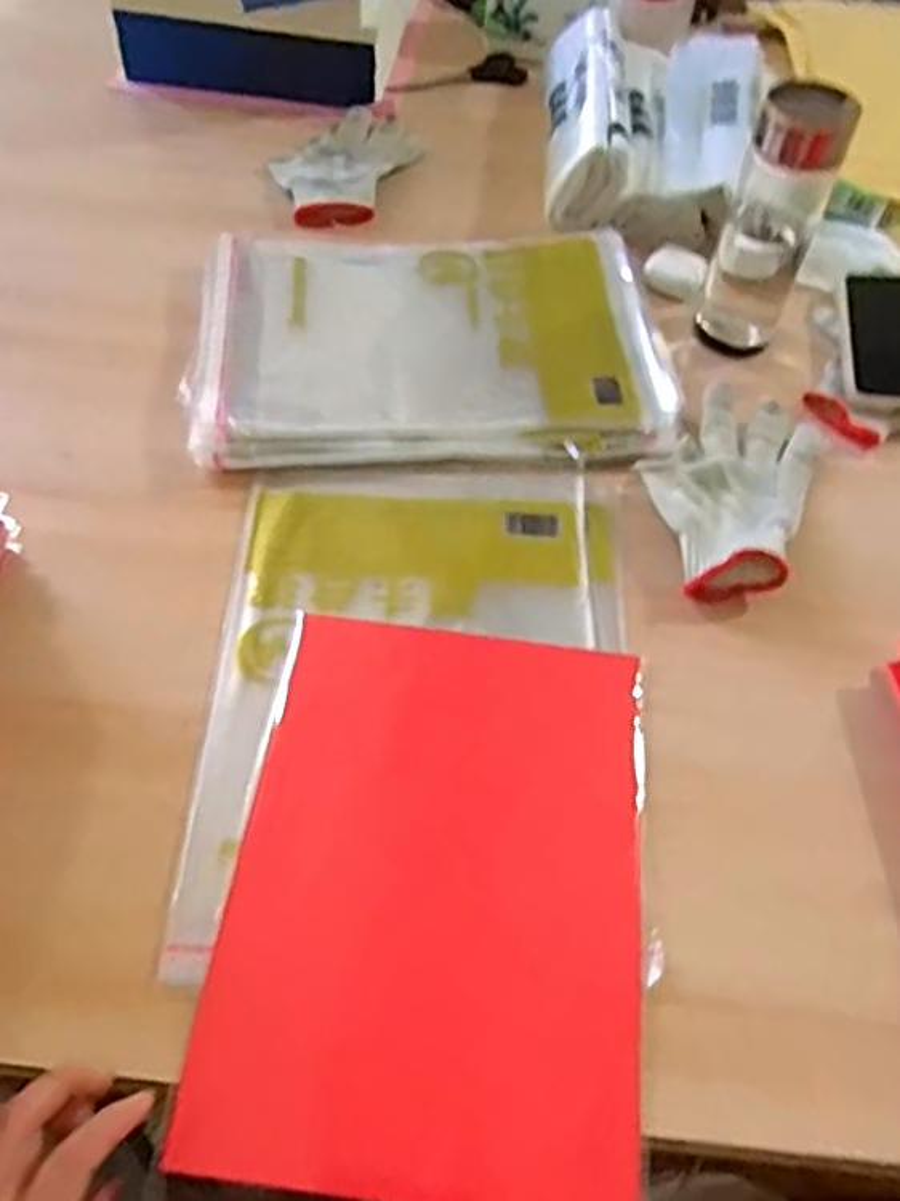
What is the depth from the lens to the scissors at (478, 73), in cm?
100.1
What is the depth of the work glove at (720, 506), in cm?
64.3
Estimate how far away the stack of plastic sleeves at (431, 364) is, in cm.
72.4
